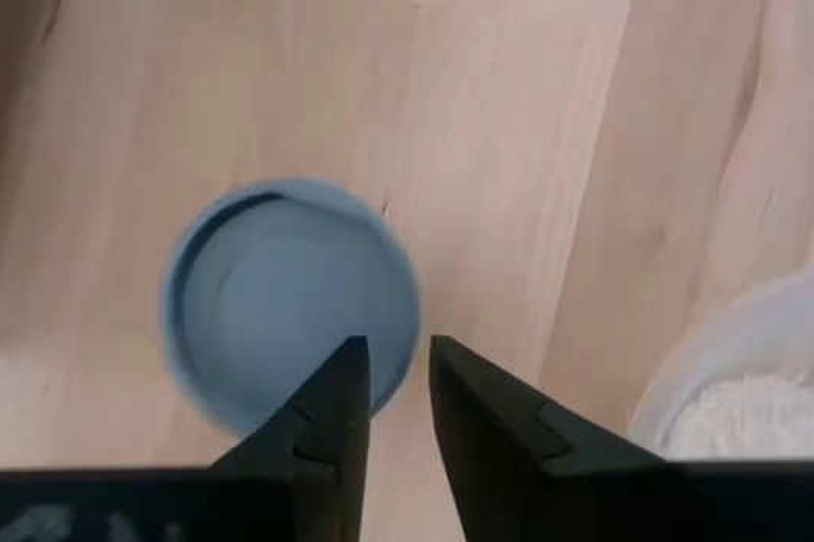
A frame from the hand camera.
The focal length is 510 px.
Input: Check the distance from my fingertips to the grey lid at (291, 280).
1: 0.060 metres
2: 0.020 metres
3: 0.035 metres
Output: 3
